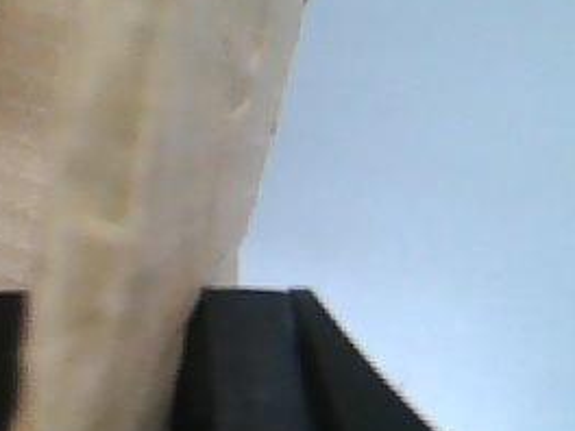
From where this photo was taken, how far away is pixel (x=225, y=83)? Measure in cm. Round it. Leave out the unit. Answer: 11
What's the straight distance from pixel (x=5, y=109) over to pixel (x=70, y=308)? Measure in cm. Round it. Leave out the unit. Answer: 21
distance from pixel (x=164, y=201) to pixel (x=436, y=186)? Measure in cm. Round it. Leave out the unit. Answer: 103
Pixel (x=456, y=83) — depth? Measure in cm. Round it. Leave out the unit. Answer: 110
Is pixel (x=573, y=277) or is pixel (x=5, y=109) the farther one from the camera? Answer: pixel (x=573, y=277)
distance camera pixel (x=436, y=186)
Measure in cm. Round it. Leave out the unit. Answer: 110
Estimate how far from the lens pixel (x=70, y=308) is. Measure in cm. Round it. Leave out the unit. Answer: 8
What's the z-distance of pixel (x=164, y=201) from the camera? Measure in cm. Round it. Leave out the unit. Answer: 9
